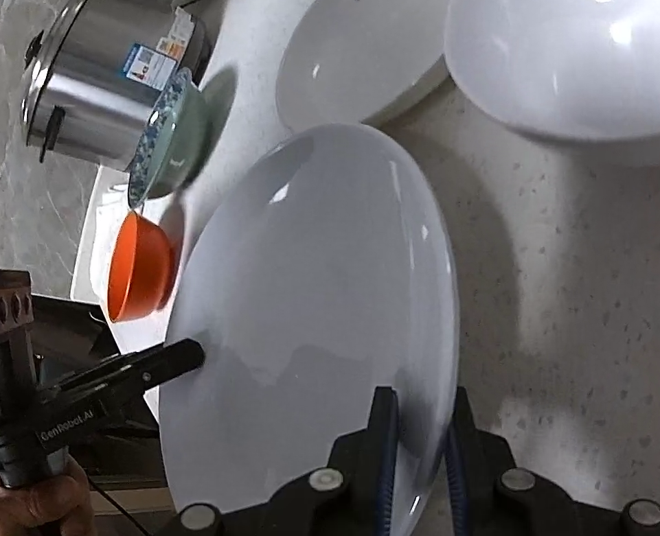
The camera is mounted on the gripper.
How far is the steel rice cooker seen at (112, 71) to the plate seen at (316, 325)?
around 16.1 inches
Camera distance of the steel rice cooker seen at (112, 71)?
around 15.6 inches
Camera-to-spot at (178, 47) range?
around 17.1 inches
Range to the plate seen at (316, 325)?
around 7.3 inches
